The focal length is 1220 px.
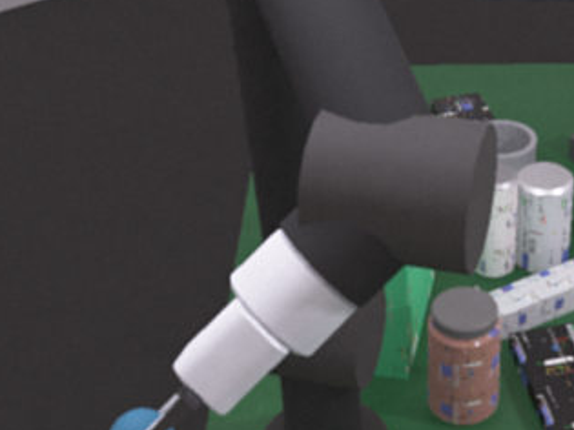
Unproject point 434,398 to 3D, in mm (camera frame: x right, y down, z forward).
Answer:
(149, 186, 1240)

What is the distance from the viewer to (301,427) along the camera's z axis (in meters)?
1.145

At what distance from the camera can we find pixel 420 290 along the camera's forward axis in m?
1.327

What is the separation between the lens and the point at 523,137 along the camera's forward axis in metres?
1.606

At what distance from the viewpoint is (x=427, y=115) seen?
0.752 metres

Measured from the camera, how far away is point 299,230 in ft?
2.443

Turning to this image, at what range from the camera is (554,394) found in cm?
123.7

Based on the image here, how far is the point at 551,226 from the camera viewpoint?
1.380 metres

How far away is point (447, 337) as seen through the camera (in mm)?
1183

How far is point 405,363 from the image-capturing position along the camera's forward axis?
1292 mm
